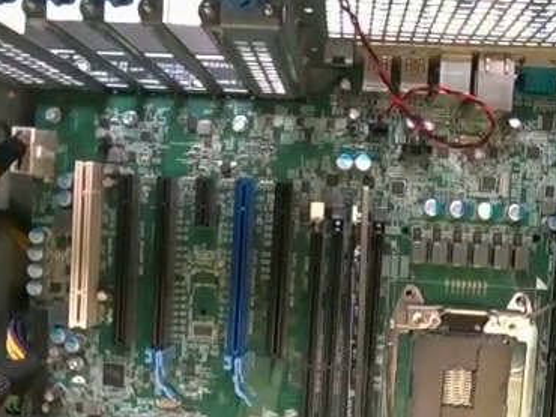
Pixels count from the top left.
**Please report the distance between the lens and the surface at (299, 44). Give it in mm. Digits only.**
257

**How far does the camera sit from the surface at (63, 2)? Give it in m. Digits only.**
0.208

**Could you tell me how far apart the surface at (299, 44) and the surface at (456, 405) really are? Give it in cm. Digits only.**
19.6

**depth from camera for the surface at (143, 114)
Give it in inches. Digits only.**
12.7

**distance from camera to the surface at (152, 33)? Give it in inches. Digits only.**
8.7

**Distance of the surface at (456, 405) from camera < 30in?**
Yes

